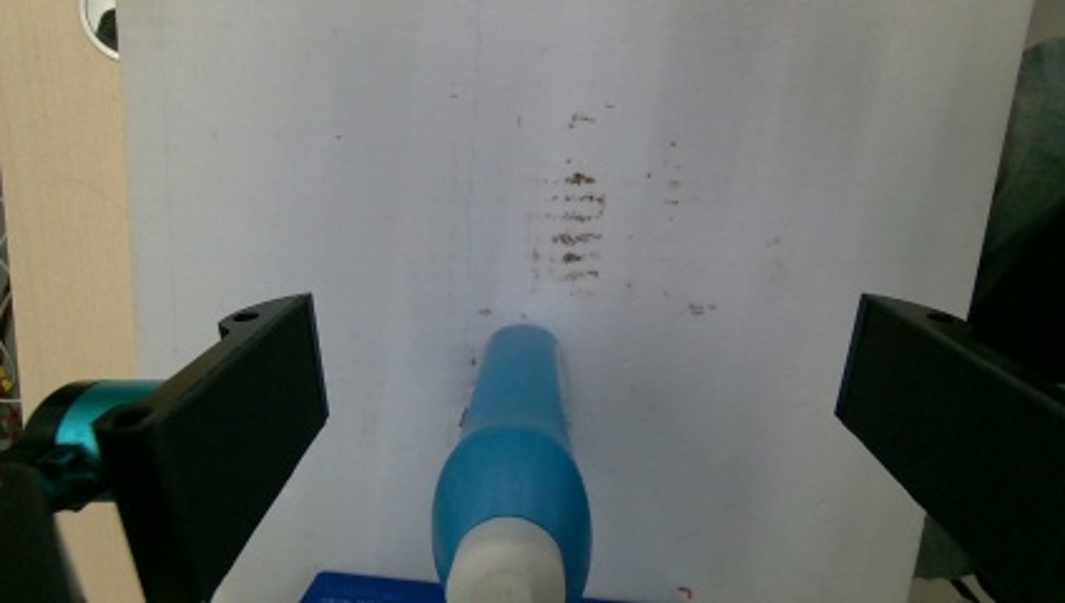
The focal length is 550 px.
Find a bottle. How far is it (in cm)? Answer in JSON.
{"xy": [511, 516], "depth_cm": 15.8}
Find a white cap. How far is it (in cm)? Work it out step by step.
Position in the image: (508, 571)
Endpoints: (455, 560), (561, 560)
Size in the image = 561 - 455 = 106 px
Actual size ~ 2.9 cm
Distance from the camera = focal length * actual size / size in the image = 550 * 2.9 / 106 = 15.0 cm
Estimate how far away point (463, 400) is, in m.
0.338
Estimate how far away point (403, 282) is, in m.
0.326
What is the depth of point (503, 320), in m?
0.329
